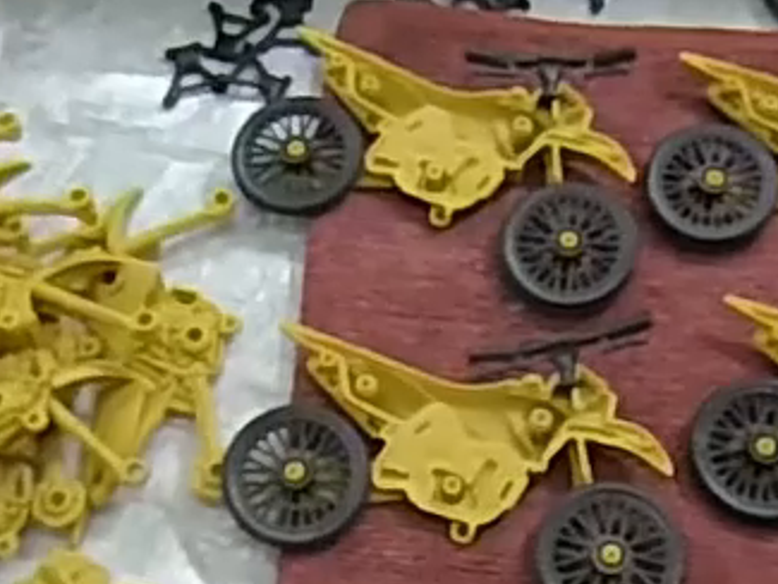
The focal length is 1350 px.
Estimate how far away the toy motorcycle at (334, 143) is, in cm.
39.5
